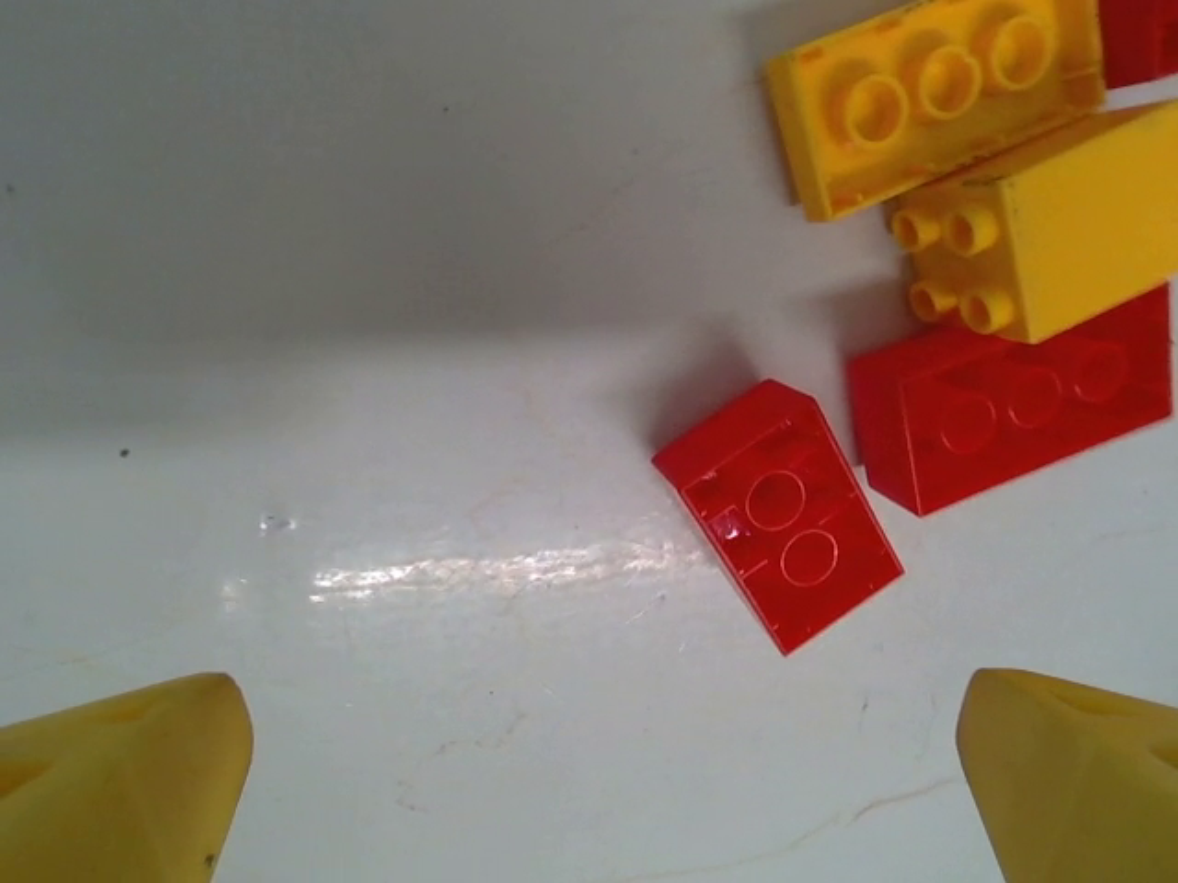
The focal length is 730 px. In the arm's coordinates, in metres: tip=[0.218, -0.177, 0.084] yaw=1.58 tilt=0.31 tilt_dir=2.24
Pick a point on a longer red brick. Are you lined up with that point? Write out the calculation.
Longer red brick: pixel (1013, 409)
Going straight down, the gripper lands at: (525, 524)
Offset right in the picture ≈ 0.100 m
Offset up in the picture ≈ 0.023 m
Picture right, in the arm's axes = (cos(yaw), sin(yaw)) = (cos(1.58), sin(1.58)) = (-0.009, 1.000)
Picture up, in the arm's axes = (-sin(yaw), cos(yaw)) = (-1.000, -0.009)
Move = offset right × picture right + offset up × picture up = 0.100 × (-0.009, 1.000) + 0.023 × (-1.000, -0.009) = (-0.024, 0.100) m
Target = tip + move = (0.218, -0.177) + (-0.024, 0.100) = (0.194, -0.077) m
Distance to move = √((-0.024)² + 0.100²) = 0.103 m
Lined up (within 0.02 m)? 0.103 ≥ 0.02, so no
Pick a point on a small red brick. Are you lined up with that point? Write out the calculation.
Small red brick: pixel (777, 516)
Going straight down, the gripper lands at: (525, 524)
Offset right in the picture ≈ 0.048 m
Offset up in the picture ≈ 0.006 m
Picture right, in the arm's axes = (cos(yaw), sin(yaw)) = (cos(1.58), sin(1.58)) = (-0.009, 1.000)
Picture up, in the arm's axes = (-sin(yaw), cos(yaw)) = (-1.000, -0.009)
Move = offset right × picture right + offset up × picture up = 0.048 × (-0.009, 1.000) + 0.006 × (-1.000, -0.009) = (-0.006, 0.048) m
Target = tip + move = (0.218, -0.177) + (-0.006, 0.048) = (0.212, -0.129) m
Distance to move = √((-0.006)² + 0.048²) = 0.048 m
Lined up (within 0.02 m)? 0.048 ≥ 0.02, so no
